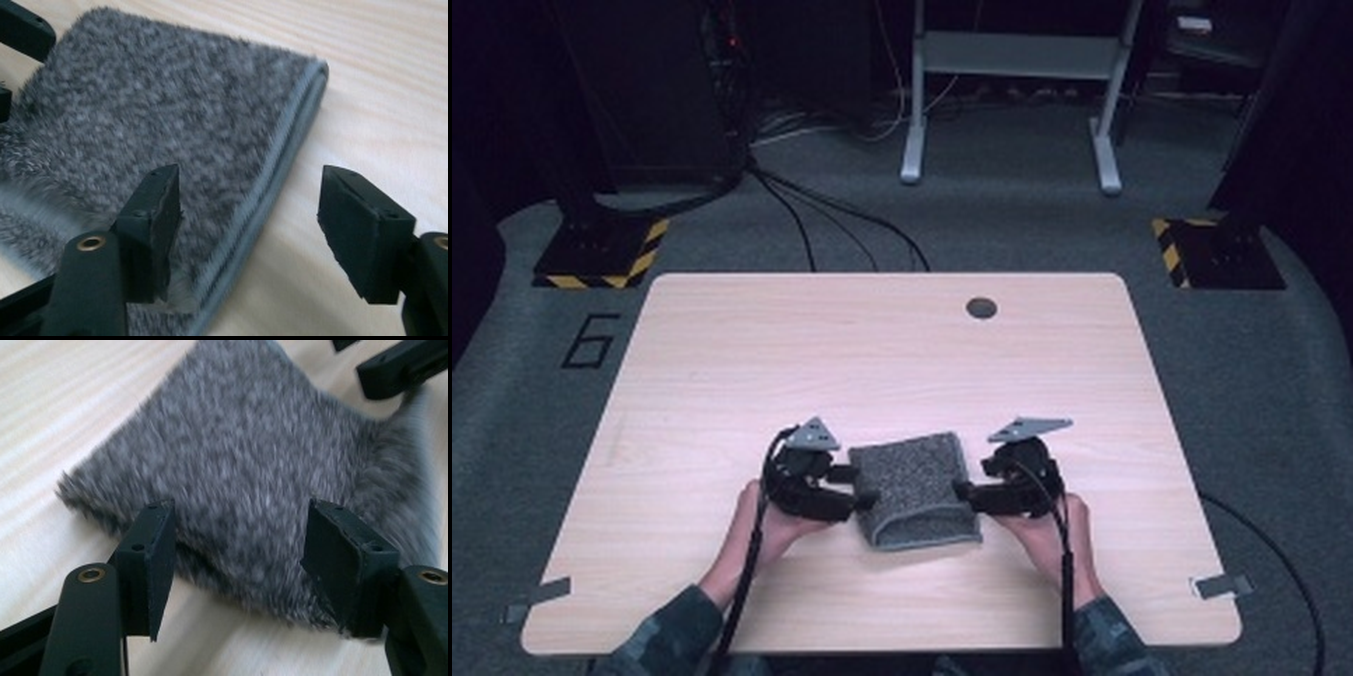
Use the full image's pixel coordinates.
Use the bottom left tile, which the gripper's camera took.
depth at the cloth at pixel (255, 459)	0.158 m
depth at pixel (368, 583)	0.073 m
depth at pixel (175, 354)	0.203 m
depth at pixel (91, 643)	0.049 m
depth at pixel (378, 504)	0.149 m
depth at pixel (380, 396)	0.160 m
